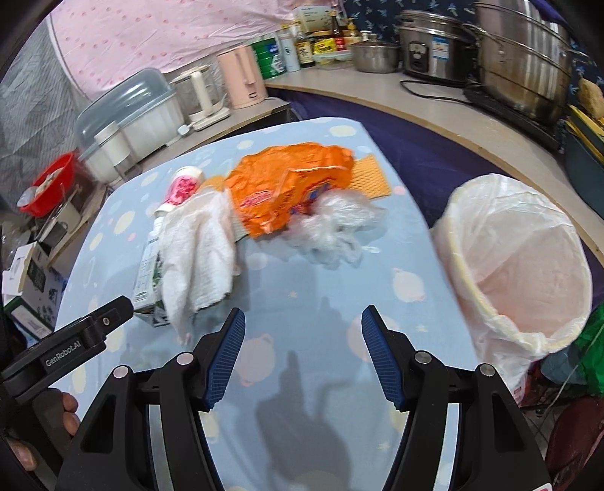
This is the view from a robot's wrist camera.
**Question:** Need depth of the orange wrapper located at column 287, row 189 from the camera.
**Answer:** About 198 millimetres from the camera.

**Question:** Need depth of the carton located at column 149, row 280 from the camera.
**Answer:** About 209 millimetres from the camera.

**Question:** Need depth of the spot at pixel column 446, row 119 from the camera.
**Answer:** About 351 millimetres from the camera.

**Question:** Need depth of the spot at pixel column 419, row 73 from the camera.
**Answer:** About 524 millimetres from the camera.

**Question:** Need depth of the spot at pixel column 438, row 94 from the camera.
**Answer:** About 449 millimetres from the camera.

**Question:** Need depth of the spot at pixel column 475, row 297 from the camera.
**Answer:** About 167 millimetres from the camera.

